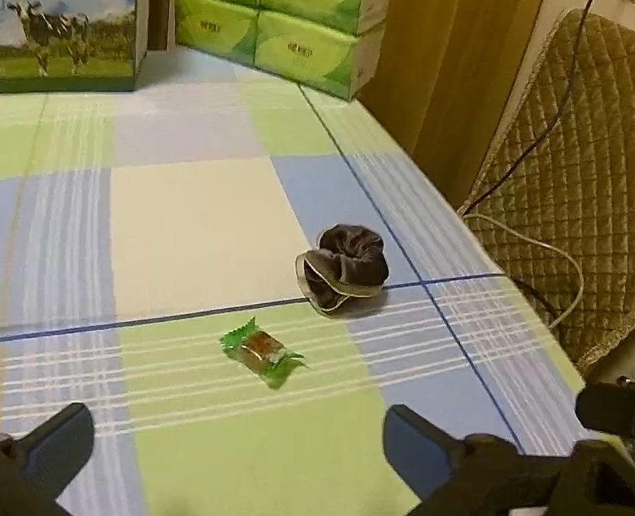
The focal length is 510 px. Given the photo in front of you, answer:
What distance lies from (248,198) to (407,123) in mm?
554

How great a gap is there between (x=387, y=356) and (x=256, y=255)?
12.0 centimetres

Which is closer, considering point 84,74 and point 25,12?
point 25,12

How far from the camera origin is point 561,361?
14.21 inches

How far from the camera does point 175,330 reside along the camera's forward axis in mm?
306

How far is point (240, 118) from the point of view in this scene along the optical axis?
51.8 cm

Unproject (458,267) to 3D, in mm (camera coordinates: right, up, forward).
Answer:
(117, -7, 413)

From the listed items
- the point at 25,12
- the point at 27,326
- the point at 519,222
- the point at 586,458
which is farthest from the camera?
the point at 519,222

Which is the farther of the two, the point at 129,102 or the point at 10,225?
the point at 129,102

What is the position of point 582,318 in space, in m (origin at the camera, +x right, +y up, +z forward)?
(0.436, -0.091, 0.754)

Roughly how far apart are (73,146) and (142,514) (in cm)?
34.4

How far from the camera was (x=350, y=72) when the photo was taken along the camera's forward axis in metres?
0.570

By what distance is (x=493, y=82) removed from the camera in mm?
916

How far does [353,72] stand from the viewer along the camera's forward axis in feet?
1.882

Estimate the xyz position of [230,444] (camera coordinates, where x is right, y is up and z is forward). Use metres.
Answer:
(-0.045, -0.099, 0.259)

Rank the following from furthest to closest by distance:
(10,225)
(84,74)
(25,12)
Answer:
(84,74), (25,12), (10,225)

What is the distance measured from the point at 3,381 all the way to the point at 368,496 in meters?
0.216

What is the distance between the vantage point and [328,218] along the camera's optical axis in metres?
0.424

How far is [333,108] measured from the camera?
58.1 centimetres

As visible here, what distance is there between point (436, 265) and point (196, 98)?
31.8cm

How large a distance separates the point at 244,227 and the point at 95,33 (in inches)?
11.22

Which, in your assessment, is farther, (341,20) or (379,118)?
(379,118)

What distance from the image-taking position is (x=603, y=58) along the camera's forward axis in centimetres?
68.0
